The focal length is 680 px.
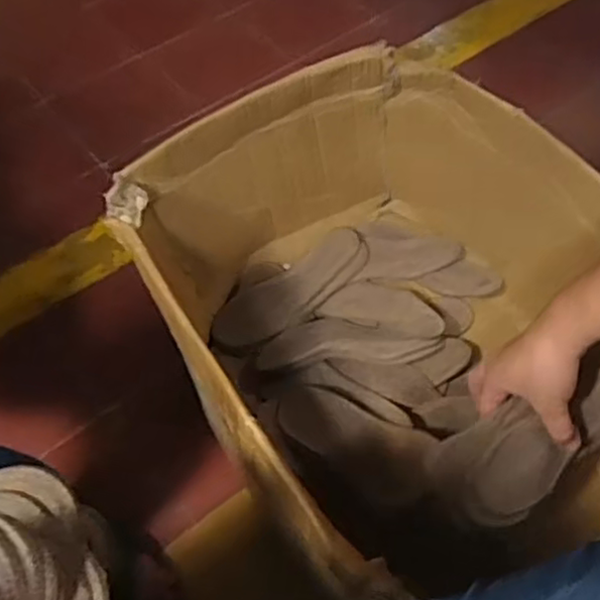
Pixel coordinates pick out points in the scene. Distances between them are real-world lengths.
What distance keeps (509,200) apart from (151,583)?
617 mm

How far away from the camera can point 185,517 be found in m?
0.85

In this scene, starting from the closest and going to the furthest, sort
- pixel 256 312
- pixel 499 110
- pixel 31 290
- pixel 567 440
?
pixel 567 440 → pixel 499 110 → pixel 256 312 → pixel 31 290

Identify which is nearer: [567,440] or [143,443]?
[567,440]

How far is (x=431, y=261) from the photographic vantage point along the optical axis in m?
0.99

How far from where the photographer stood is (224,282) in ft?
3.24

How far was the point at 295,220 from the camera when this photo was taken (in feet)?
3.24

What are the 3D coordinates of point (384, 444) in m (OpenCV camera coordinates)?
(0.096, 0.163, 0.759)

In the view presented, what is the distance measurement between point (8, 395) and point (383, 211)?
1.920 feet

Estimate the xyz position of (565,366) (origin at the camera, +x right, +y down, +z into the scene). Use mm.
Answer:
(253, 63, 628)

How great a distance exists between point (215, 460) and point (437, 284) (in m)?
0.39

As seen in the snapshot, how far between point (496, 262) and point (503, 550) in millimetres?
387

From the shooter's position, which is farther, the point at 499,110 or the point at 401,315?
the point at 401,315

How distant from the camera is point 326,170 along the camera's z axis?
938mm

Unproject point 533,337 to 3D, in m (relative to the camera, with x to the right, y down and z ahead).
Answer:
(0.224, 0.036, 0.634)

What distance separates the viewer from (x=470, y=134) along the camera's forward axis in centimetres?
81.8

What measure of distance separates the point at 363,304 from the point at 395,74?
12.14 inches

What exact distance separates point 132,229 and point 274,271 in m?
0.34

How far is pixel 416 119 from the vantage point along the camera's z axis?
860 mm

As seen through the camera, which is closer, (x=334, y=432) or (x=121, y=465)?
(x=334, y=432)

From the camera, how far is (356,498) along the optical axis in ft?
2.53

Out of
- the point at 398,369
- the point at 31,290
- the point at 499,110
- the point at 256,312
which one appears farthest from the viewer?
the point at 31,290

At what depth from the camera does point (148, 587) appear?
0.77 meters
